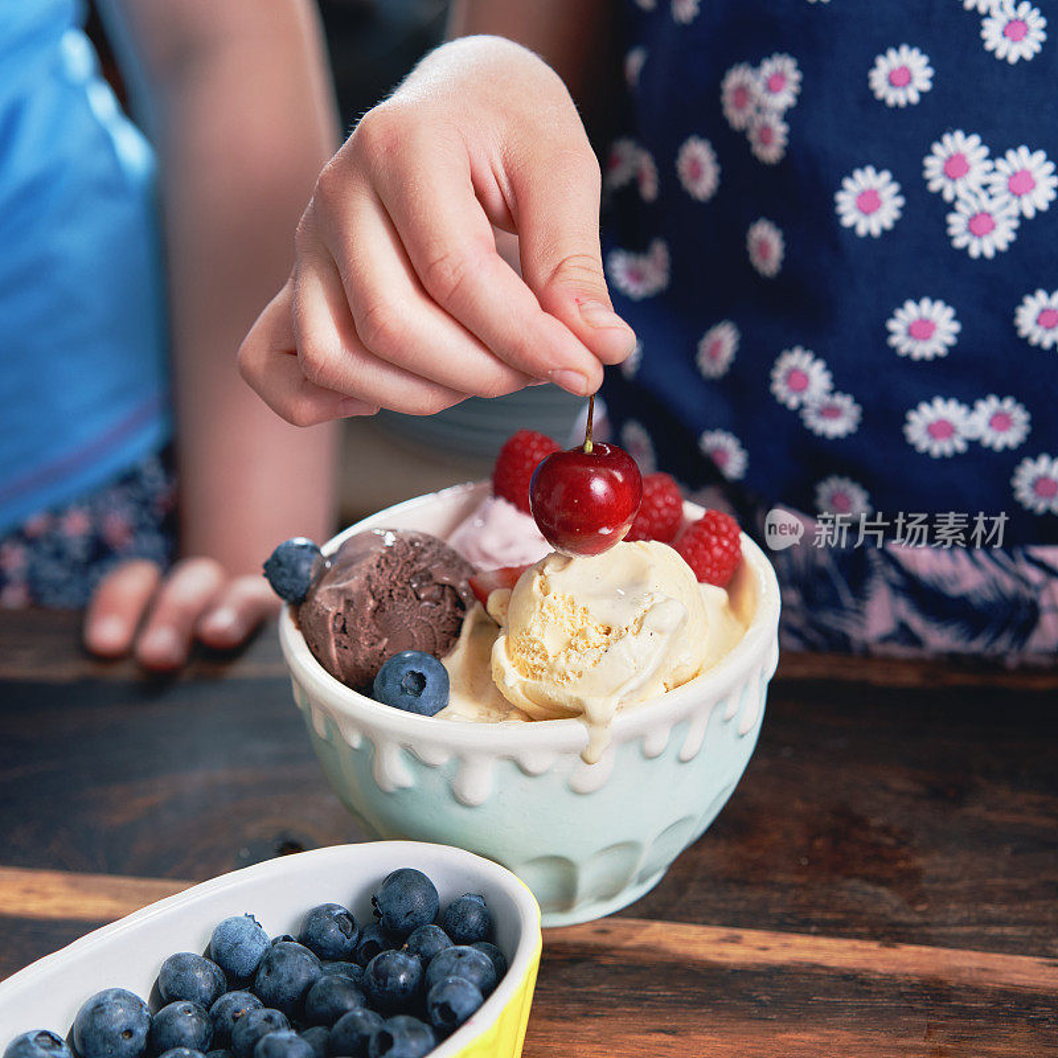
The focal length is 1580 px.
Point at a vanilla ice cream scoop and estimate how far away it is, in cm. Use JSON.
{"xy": [606, 634], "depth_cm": 37.9}
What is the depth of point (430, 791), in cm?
37.6
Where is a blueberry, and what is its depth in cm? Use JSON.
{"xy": [463, 968], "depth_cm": 34.4}
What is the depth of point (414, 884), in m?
0.366
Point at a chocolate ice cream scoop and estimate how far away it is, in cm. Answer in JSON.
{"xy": [385, 602], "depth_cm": 41.0}
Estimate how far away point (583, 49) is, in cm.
56.6
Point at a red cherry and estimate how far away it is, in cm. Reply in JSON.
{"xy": [586, 497], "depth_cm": 37.3}
